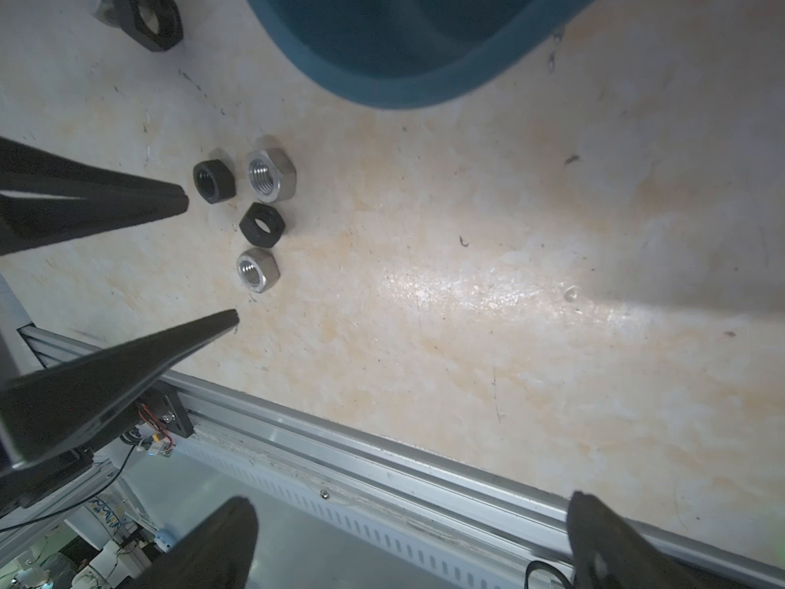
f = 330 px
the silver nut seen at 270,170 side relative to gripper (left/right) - left
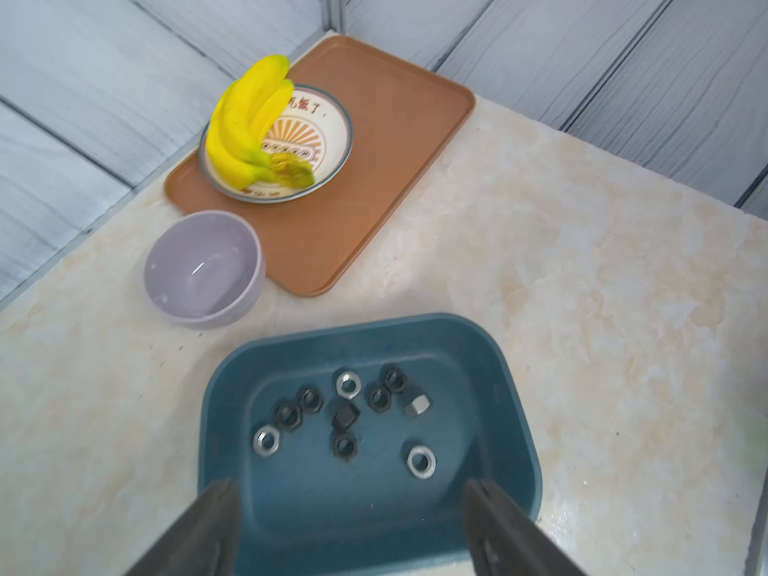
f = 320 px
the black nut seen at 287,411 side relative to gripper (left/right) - left
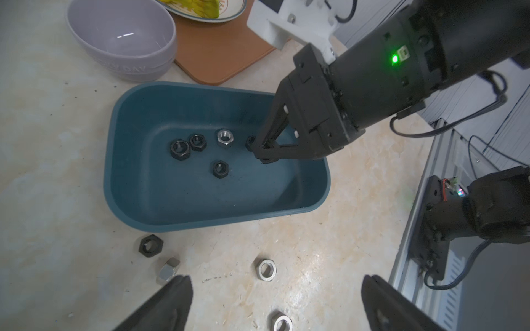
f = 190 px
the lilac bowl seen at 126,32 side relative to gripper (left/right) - left
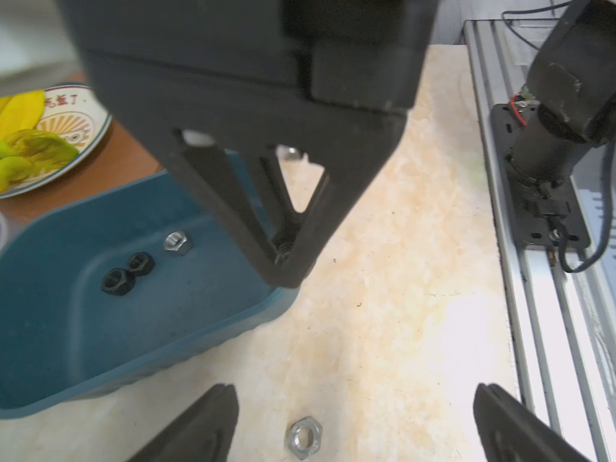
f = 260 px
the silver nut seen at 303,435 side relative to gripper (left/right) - left
